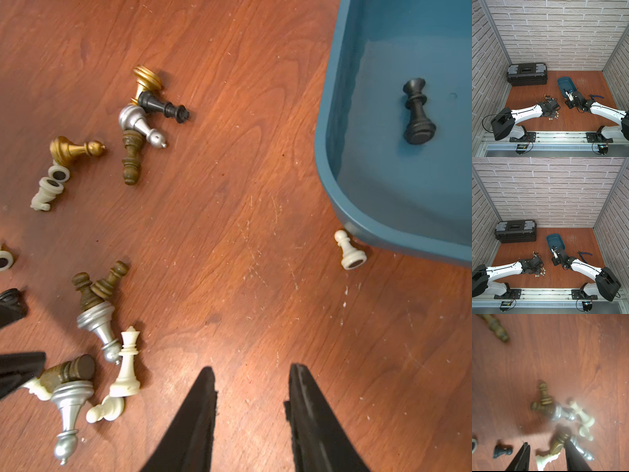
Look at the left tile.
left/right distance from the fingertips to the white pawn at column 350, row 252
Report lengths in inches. Probably 2.3 in right.
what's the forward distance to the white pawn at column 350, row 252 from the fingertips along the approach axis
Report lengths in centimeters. 8.4 cm in the pointing direction.
